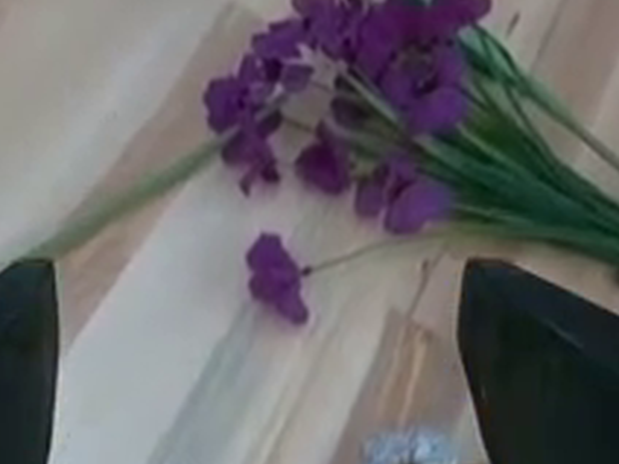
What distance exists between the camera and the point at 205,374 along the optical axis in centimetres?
34.2

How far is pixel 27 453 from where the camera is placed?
92mm

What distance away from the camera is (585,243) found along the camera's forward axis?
39.7cm

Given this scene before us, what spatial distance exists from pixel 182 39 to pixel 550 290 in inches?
12.41

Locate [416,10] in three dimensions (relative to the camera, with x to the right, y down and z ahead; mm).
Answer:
(41, -88, 379)

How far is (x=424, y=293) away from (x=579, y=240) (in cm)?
6.7

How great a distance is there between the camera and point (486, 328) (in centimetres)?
10.4

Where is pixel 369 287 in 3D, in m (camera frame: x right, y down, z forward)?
(0.021, 0.021, 0.374)

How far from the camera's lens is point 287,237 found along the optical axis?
0.372m

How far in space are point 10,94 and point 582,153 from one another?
24.5 cm

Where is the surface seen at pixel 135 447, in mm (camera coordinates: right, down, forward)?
(-60, 73, 325)

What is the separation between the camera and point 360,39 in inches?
15.04

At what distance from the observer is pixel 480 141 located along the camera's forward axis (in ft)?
1.279

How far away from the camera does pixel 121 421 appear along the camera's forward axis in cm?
32.7

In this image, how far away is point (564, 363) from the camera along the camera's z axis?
88 mm

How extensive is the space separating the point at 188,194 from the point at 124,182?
0.025 metres
